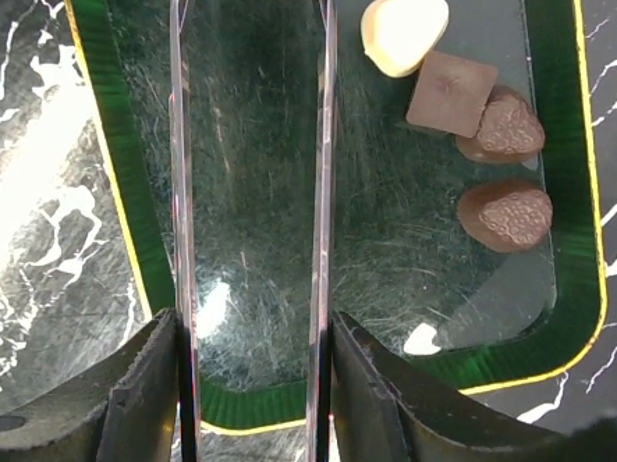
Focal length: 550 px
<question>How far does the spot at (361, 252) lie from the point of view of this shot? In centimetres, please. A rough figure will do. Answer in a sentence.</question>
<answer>From the viewpoint of this photo, the spot at (361, 252) is 24 centimeters away.</answer>
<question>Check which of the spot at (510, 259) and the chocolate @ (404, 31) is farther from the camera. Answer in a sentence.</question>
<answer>Of the spot at (510, 259) and the chocolate @ (404, 31), the one with the larger depth is the spot at (510, 259).</answer>
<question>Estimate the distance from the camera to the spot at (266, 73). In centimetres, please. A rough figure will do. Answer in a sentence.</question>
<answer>Relative to the camera, the spot at (266, 73) sits at a depth of 22 centimeters.</answer>
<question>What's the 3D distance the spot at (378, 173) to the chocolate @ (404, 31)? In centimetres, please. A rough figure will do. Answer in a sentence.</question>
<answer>The distance separating the spot at (378, 173) and the chocolate @ (404, 31) is roughly 6 centimeters.</answer>
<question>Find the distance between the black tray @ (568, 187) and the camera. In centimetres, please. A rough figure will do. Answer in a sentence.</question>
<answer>The estimated depth of the black tray @ (568, 187) from the camera is 23 centimeters.</answer>
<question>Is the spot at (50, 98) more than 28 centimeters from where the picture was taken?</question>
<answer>no</answer>
